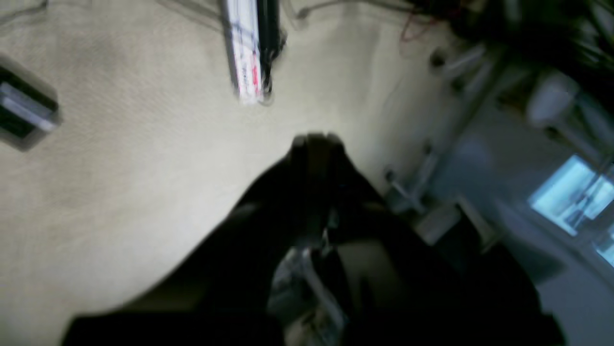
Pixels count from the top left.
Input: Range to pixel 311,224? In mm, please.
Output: It's about 100 millimetres away.
